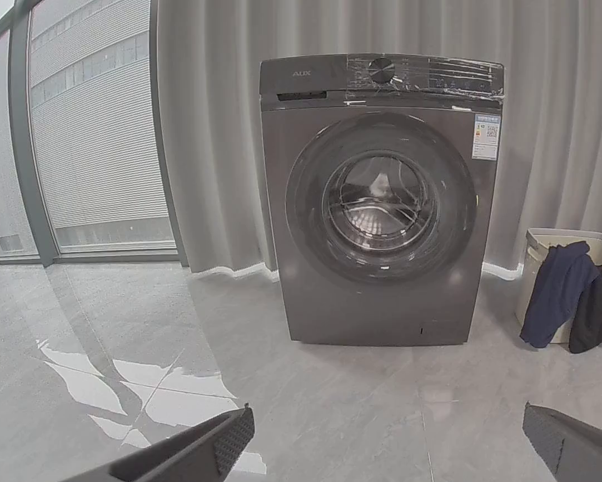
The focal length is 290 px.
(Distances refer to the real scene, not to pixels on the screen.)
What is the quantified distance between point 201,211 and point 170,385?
2.728ft

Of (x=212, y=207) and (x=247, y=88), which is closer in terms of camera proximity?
(x=247, y=88)

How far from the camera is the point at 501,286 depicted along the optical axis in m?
1.083

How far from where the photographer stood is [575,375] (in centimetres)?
55.2

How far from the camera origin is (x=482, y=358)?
0.732m

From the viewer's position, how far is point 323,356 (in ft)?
2.879

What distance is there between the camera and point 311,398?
0.728m

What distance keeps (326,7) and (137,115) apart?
108.8 centimetres

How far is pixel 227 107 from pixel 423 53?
2.748 ft

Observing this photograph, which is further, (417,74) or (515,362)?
(515,362)

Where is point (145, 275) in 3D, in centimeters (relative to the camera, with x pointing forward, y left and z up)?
(163.4, 90.1, -18.2)

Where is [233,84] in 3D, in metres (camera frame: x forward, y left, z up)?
(1.201, 0.313, 0.665)

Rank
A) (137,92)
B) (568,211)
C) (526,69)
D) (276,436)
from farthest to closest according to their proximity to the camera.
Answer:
(137,92) > (568,211) > (526,69) > (276,436)

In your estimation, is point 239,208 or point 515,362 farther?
point 239,208

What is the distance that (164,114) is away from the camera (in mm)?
1248

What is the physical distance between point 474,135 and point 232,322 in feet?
3.356

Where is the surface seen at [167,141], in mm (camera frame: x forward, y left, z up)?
(1288, 616, 447)

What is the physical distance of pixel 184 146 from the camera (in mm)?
1318

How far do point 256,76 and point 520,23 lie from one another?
1124 mm

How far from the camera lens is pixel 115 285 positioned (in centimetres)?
156.8

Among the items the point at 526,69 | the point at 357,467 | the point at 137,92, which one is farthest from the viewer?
the point at 137,92

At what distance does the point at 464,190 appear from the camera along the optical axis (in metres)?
0.635

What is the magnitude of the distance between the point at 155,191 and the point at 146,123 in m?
0.369
